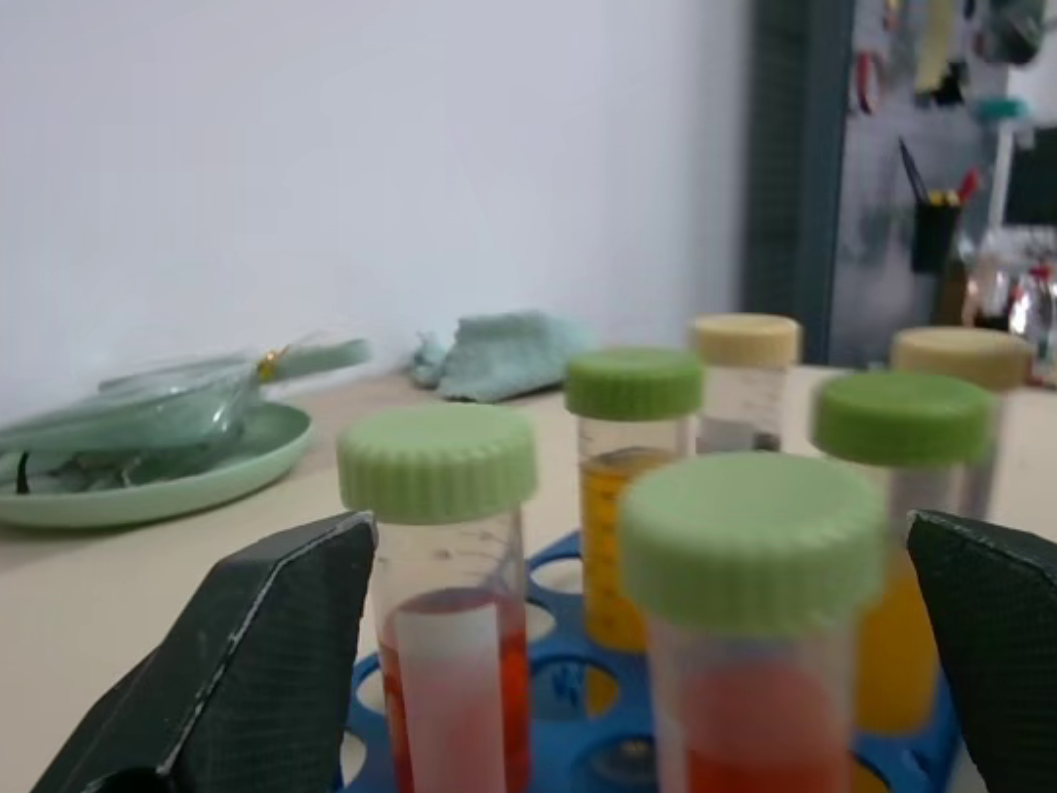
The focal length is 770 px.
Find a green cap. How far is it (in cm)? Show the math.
Pixel: (759, 545)
Edge pixels: (620, 544), (884, 544)
Size in pixels = 884 - 620 = 264 px
Physical size: about 3.4 cm
Distance from the camera = focal length * physical size / size in pixels = 770 * 3.4 / 264 = 9.9 cm
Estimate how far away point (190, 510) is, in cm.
41.3
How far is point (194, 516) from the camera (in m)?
0.408
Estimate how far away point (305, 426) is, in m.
0.488
